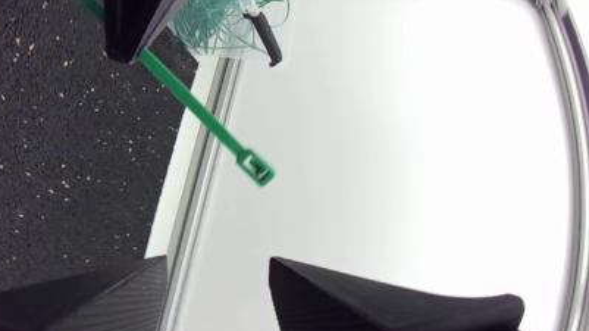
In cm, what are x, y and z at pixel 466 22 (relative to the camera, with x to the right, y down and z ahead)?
(39.9, -31.0, 62.8)

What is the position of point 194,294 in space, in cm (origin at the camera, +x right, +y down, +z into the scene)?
(-17.8, 24.1, 56.8)

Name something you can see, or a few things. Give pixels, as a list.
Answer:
- transparent bin (244, 2)

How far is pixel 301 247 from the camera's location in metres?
0.562

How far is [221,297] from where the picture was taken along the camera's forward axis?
55.8 centimetres

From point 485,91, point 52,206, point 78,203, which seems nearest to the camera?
point 52,206

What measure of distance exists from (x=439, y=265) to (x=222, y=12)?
51.6 centimetres

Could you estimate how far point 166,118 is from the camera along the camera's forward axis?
489 mm

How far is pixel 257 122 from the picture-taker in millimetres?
655

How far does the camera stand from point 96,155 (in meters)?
0.354

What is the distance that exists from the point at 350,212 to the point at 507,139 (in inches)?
13.37

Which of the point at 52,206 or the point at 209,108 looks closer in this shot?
the point at 52,206

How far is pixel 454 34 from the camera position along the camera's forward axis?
0.626 metres

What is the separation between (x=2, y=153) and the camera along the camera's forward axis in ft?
0.738

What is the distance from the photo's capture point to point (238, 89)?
0.683m

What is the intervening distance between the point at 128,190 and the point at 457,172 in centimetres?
53.6

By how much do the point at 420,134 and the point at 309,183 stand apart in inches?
8.85

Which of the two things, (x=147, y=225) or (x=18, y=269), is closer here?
(x=18, y=269)
